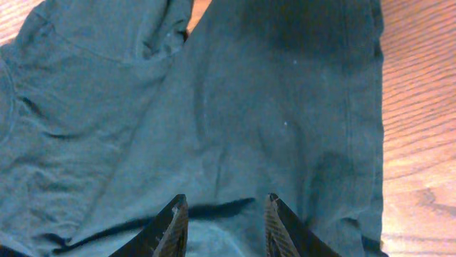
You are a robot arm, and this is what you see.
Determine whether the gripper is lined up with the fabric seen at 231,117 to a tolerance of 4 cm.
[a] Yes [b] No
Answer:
a
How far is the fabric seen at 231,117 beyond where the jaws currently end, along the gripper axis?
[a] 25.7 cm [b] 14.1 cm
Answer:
b
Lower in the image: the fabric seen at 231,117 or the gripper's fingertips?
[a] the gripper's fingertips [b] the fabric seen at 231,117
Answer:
a
